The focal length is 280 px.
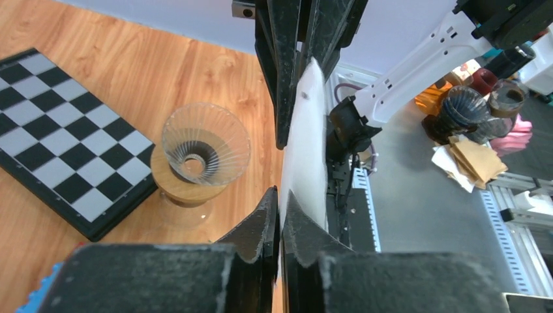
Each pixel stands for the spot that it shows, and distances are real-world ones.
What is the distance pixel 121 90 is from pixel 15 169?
0.22 m

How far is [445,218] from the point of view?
2.079 ft

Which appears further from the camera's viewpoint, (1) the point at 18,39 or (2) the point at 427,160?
(2) the point at 427,160

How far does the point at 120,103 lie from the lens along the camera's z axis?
0.52 metres

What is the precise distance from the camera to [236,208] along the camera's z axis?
19.28 inches

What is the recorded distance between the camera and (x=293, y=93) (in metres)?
0.14

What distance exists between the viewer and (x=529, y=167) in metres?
2.23

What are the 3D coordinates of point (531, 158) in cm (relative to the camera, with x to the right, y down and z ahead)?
(206.5, -0.3, 230.7)

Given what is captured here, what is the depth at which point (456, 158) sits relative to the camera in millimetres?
725

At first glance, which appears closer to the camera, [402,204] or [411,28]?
[402,204]

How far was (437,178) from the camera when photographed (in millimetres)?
689

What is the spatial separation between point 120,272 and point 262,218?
0.227 ft

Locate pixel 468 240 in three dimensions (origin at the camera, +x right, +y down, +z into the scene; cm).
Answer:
(41.7, 18.1, 62.3)

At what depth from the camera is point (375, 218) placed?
1.874 ft

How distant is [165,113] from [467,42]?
1.639 ft

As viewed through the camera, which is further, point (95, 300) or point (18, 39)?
point (18, 39)

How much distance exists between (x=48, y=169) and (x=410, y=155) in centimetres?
71.7
